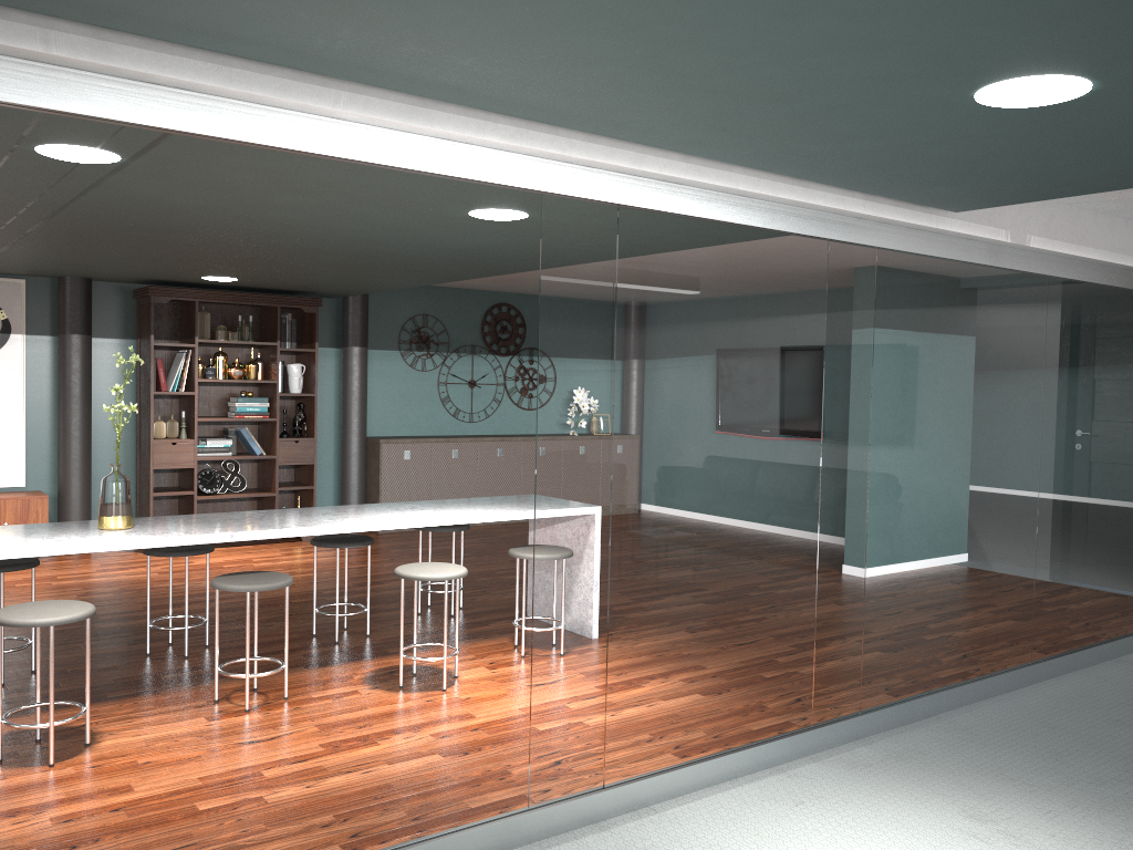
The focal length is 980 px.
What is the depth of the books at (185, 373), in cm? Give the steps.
Edges: (189, 349), (182, 392)
True size ≈ 33.0 cm
Size in pixels = √((189 − 182)² + (392 − 349)²) = 44 px
Distance from the camera = focal length × true size / size in pixels = 980 × 33.0 / 44 = 735.0 cm
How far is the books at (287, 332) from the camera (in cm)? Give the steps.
Edges: (287, 312), (287, 348)
True size ≈ 29.5 cm
Size in pixels = 348 − 312 = 36 px
Distance from the camera = focal length × true size / size in pixels = 980 × 29.5 / 36 = 803.1 cm
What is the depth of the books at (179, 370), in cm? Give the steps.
Edges: (183, 350), (175, 392)
True size ≈ 33.0 cm
Size in pixels = √((183 − 175)² + (392 − 350)²) = 43 px
Distance from the camera = focal length × true size / size in pixels = 980 × 33.0 / 43 = 752.1 cm
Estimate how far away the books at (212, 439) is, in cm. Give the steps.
Edges: (198, 439), (231, 439)
True size ≈ 26.4 cm
Size in pixels = 231 − 198 = 33 px
Distance from the camera = focal length × true size / size in pixels = 980 × 26.4 / 33 = 784.0 cm
